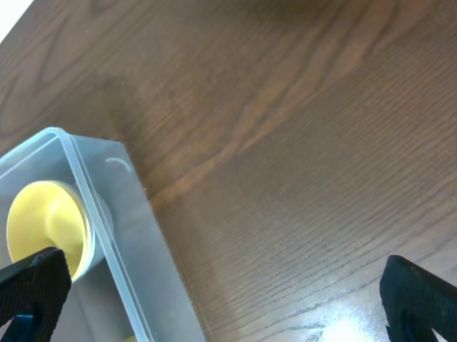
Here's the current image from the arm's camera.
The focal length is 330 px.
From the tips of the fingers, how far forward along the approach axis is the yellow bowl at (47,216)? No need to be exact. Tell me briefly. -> Something like 23 cm.
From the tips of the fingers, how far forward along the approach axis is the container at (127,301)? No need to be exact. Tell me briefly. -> Something like 13 cm.
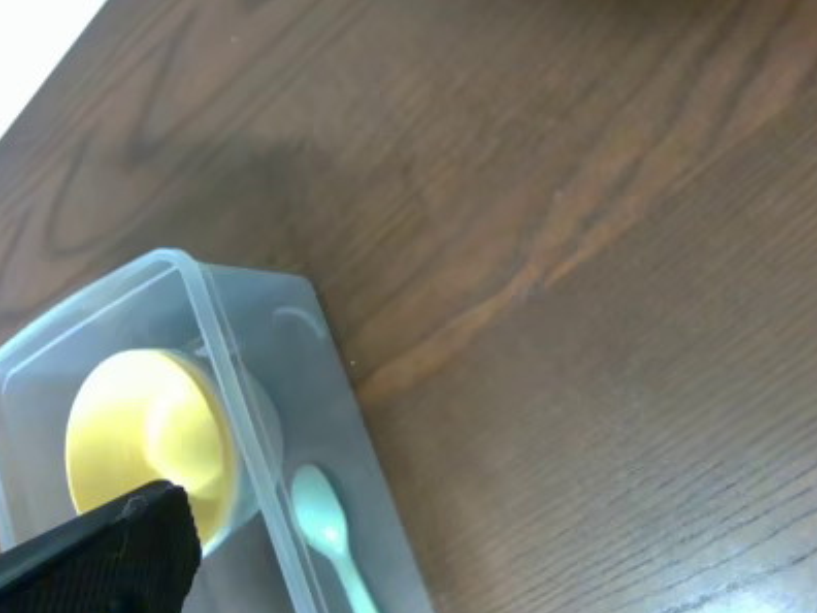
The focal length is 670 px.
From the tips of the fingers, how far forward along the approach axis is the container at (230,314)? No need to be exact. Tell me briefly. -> Something like 20 cm.
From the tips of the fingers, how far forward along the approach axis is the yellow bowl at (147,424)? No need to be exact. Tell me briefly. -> Something like 23 cm.
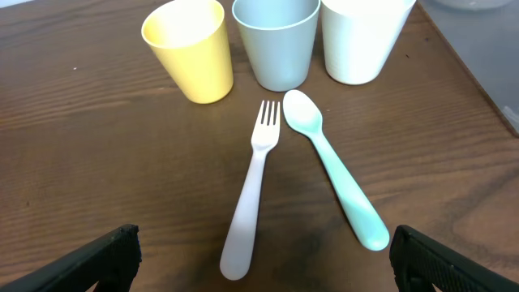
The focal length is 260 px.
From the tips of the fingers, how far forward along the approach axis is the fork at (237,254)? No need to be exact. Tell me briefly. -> Something like 7 cm.
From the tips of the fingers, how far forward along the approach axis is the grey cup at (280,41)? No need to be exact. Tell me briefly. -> Something like 17 cm.
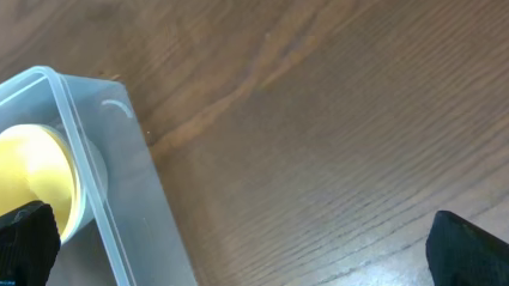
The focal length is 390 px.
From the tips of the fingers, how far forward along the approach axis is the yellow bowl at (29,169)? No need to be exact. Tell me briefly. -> Something like 23 cm.
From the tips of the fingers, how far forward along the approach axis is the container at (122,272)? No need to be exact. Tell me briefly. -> Something like 12 cm.
